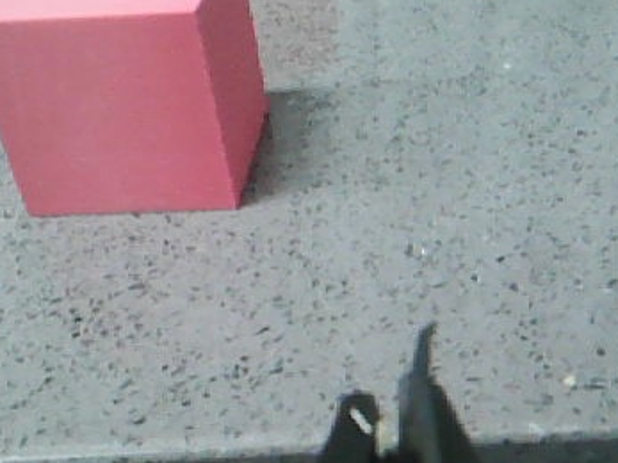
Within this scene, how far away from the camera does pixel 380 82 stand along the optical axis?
30.6 centimetres

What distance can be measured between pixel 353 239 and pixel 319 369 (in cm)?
4.8

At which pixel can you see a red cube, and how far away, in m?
[120,73], 0.231 m

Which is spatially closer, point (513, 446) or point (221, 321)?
point (513, 446)

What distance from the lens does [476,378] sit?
0.189 m

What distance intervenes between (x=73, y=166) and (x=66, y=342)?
5.6 cm

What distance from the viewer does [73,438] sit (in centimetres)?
19.1

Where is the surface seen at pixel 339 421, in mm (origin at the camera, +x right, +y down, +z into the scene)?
(4, 22, 104)

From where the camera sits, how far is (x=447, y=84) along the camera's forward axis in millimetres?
299

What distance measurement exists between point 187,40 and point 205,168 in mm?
38

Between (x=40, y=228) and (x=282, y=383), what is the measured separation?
0.100m

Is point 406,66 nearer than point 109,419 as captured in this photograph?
No

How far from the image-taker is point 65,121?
242 mm

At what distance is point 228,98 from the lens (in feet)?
0.811

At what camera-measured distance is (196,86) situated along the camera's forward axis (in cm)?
23.1

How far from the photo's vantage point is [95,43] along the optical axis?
8.93 inches

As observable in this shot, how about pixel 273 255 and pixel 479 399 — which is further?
pixel 273 255

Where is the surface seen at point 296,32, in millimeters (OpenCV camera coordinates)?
(-5, -79, 348)
